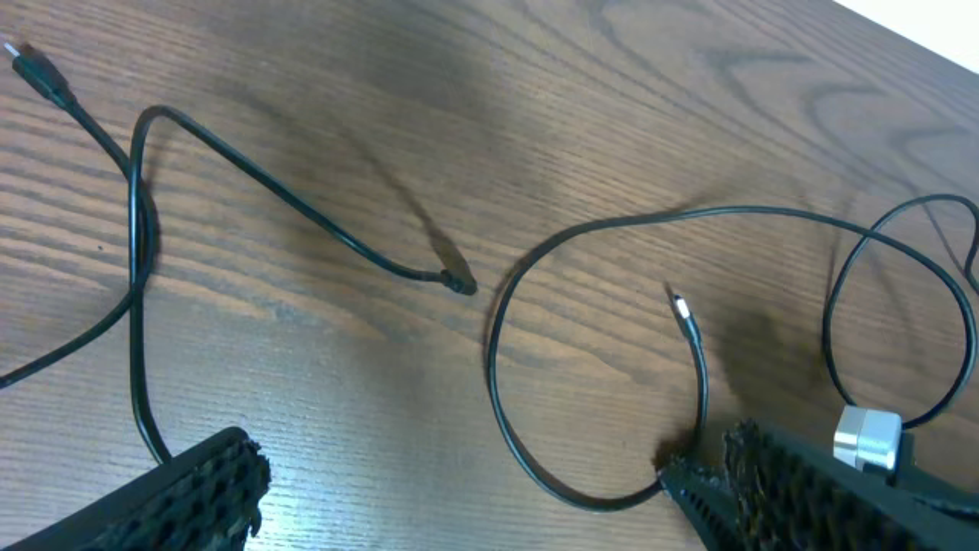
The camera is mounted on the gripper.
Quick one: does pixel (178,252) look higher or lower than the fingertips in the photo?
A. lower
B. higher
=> B
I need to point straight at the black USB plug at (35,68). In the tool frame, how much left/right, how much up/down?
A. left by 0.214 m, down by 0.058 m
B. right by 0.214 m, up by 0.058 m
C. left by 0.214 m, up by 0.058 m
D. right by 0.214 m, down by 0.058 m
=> C
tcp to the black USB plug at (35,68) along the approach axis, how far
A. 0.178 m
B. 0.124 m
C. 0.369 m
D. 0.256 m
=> A
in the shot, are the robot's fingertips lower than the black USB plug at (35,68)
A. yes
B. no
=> A
